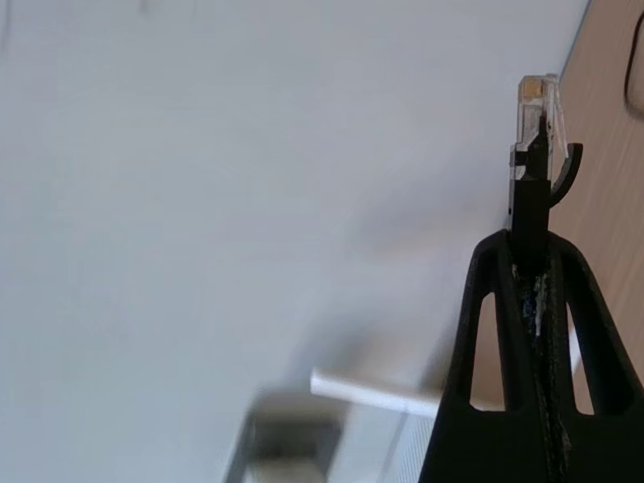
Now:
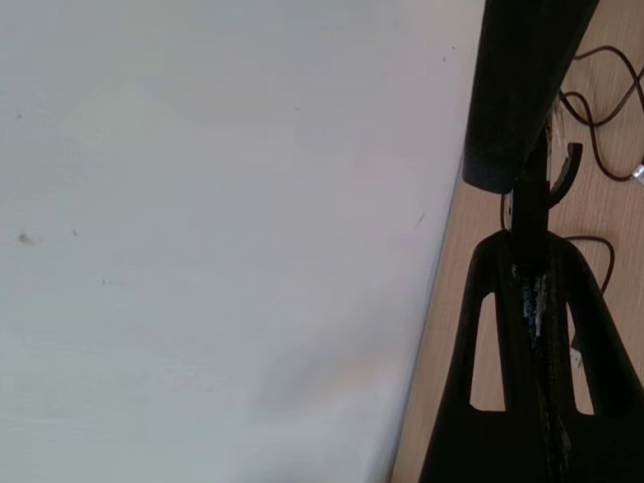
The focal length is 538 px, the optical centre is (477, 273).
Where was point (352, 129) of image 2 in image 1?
out of view
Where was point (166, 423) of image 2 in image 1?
[263, 243]
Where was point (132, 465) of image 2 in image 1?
[228, 278]
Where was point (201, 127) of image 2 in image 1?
out of view
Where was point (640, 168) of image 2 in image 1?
out of view
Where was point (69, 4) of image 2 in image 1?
out of view
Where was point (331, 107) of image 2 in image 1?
out of view
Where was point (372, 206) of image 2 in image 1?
[486, 53]
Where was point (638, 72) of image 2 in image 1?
out of view
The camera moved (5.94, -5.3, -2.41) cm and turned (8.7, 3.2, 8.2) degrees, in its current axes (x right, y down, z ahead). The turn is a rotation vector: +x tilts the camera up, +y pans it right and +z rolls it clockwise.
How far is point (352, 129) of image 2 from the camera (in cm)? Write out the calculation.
Match in image 1: out of view, so can't triangulate
Depth ≈ 49.7 cm
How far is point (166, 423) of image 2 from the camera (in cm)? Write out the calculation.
Match in image 1: (263, 243)
Lens distortion: small
Without the rotation = (263, 243) rotated by (-8.7, -3.2, -8.2) degrees = (229, 359)
Disparity in y = 359 - 423 = -64 px
Pixels from centre = 359 - 273 = 86 px
Depth = (focal length · move down - pixels from centre · move ahead) / disparity = (538 · (-5.3) - 86 · (-2.41)) / (-64) = (-2851.4 - (-207.26)) / (-64) = -2644.14 / (-64) = 41.3 cm
